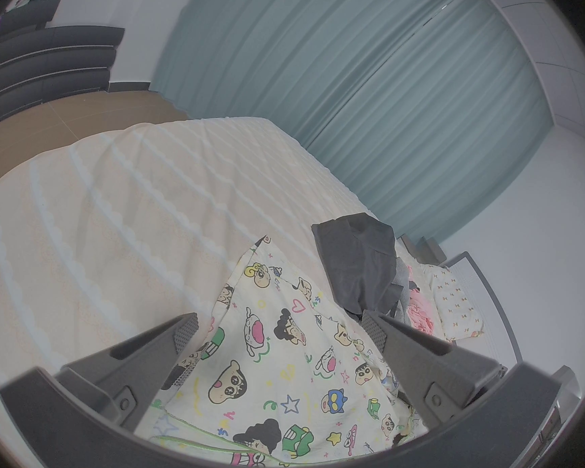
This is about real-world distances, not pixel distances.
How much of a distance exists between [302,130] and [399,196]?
0.994 m

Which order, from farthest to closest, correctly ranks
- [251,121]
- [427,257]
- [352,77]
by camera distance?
[427,257]
[352,77]
[251,121]

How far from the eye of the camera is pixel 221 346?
16.1 centimetres

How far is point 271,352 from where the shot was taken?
198mm

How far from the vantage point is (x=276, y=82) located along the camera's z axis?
1.034 meters

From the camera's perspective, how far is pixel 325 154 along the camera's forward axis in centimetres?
131.1

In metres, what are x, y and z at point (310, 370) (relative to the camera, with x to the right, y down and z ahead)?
(0.028, 0.190, 0.209)

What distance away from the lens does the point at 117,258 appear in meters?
0.140

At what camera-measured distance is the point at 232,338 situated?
17.7cm

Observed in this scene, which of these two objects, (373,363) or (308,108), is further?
(308,108)

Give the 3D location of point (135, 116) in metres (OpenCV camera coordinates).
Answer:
(-1.112, -0.849, 0.805)

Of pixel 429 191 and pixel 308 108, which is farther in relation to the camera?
pixel 429 191

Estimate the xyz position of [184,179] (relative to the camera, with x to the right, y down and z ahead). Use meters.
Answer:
(-0.195, -0.099, 0.275)

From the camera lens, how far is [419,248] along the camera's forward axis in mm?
1656

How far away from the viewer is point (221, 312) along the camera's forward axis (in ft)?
0.633

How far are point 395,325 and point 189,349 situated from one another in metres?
0.186

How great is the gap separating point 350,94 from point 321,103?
220 millimetres

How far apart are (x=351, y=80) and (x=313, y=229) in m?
1.226

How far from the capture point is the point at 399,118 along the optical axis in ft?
3.401

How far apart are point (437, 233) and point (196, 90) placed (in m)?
2.727

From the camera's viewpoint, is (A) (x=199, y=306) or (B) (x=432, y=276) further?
(B) (x=432, y=276)

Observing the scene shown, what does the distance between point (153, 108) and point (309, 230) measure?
1653 millimetres

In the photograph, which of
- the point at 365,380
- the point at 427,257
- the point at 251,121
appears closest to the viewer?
the point at 365,380
